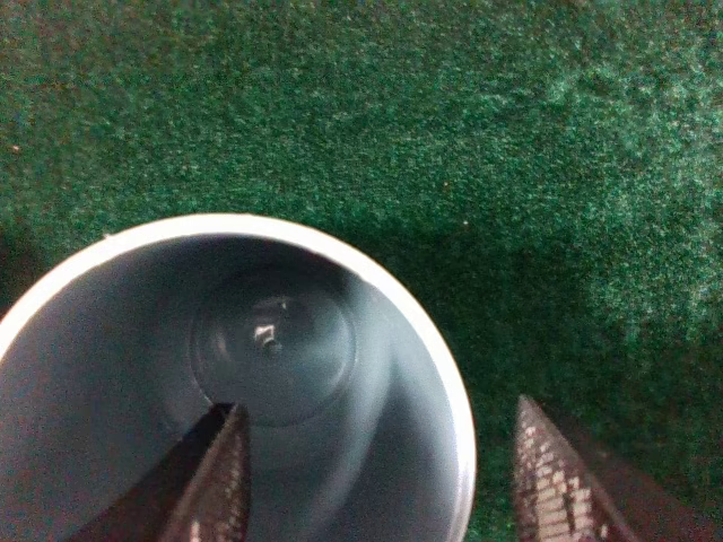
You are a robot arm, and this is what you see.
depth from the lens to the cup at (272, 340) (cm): 19.4
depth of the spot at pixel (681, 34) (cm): 20.1
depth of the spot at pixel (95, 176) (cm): 19.2
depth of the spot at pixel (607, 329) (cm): 20.6
